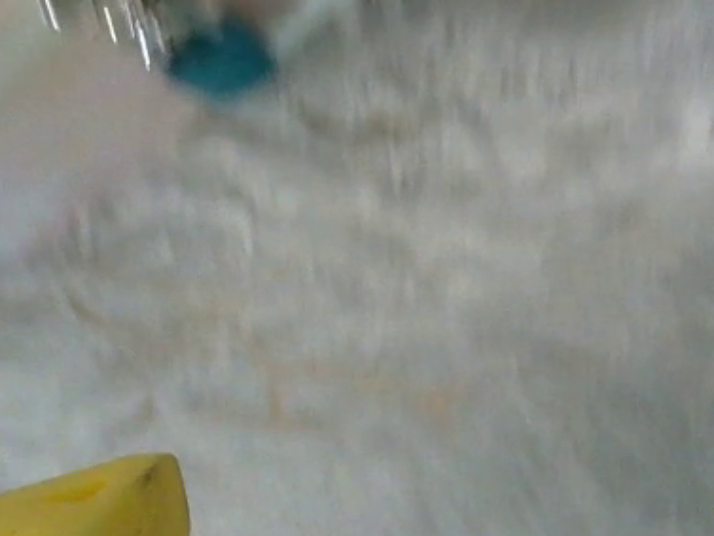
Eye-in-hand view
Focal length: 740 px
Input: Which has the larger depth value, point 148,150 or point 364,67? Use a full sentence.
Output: Checking point 148,150 against point 364,67, the farther from the camera turns out to be point 148,150.
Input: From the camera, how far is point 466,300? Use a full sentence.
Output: The estimated depth of point 466,300 from the camera is 202 millimetres.
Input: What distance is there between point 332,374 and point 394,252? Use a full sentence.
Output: Point 332,374 and point 394,252 sit about 40 millimetres from each other.
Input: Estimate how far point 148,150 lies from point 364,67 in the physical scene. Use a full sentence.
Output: As the crow flies, point 364,67 to point 148,150 is 81 millimetres.
